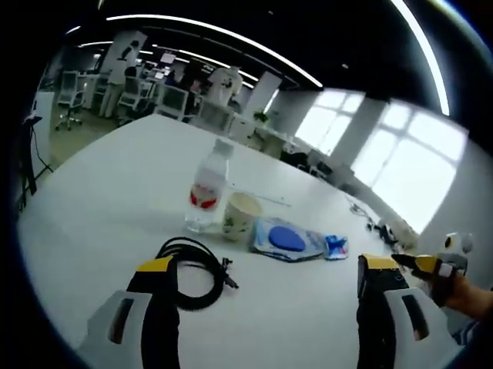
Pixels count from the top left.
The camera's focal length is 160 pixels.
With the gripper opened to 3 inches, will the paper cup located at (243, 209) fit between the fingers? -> yes
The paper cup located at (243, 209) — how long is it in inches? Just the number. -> 3.8
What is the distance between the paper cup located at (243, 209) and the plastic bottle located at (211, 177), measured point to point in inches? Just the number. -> 3.4
